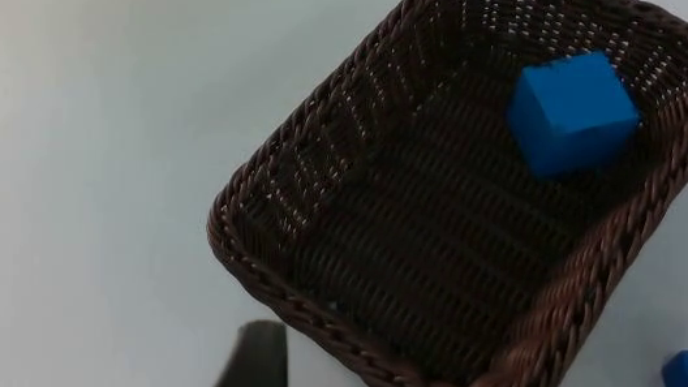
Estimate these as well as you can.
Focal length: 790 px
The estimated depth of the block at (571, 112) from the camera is 45.3 centimeters.
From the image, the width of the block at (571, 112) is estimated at 7.1 centimeters.
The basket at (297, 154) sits 46.1 centimeters from the camera.
